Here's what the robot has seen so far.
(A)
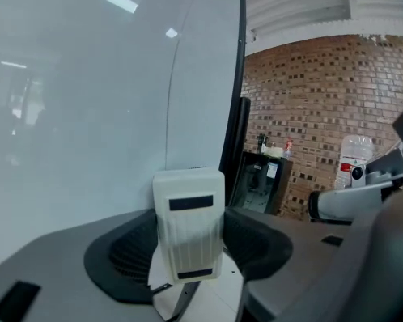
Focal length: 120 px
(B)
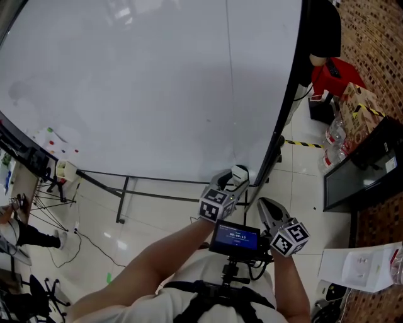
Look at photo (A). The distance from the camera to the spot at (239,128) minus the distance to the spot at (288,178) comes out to -40.4 inches.
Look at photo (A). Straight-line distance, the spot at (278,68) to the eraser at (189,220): 76.0 inches.
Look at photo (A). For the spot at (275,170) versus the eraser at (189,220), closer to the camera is the eraser at (189,220).
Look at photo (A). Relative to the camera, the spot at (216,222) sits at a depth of 3.9 inches.
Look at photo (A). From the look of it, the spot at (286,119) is 47.1 inches from the camera.
